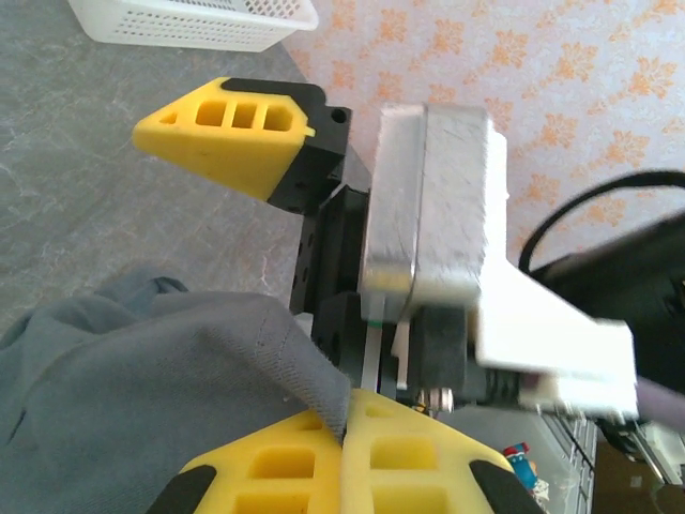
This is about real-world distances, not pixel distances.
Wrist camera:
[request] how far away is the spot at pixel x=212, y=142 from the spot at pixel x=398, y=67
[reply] 25.1 in.
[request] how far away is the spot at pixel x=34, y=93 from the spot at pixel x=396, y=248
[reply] 19.4 in.
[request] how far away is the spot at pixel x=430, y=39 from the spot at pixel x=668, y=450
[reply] 47.9 in.
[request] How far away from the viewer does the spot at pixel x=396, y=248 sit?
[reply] 3.2 in.
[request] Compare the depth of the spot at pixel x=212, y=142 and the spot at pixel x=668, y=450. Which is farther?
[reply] The spot at pixel x=668, y=450.
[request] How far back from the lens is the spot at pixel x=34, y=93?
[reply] 16.6 in.
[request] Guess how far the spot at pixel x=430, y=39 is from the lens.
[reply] 26.0 in.
